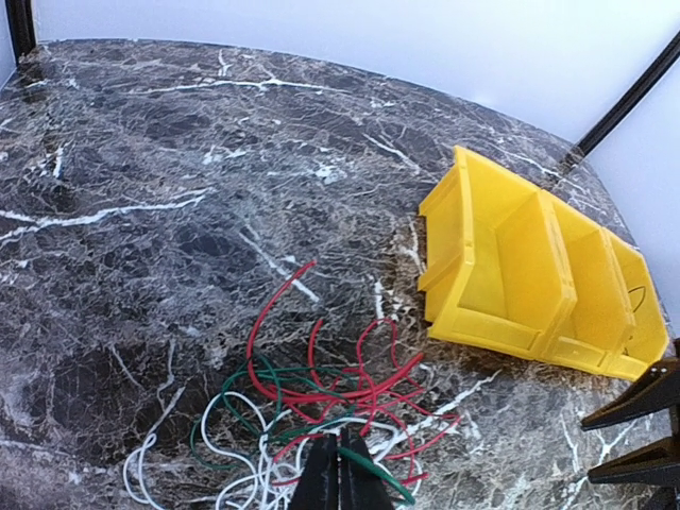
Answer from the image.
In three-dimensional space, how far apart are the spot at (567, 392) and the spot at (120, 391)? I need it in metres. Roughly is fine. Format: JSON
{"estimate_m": 0.42}
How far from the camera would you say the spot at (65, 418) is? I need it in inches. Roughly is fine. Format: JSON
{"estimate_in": 7}
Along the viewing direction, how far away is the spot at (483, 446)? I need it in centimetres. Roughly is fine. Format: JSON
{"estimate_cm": 26}
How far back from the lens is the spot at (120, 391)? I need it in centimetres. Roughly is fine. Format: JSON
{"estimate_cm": 20}
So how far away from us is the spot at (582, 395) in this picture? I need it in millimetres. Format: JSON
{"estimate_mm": 325}
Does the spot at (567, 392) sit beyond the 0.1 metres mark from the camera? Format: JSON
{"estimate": true}
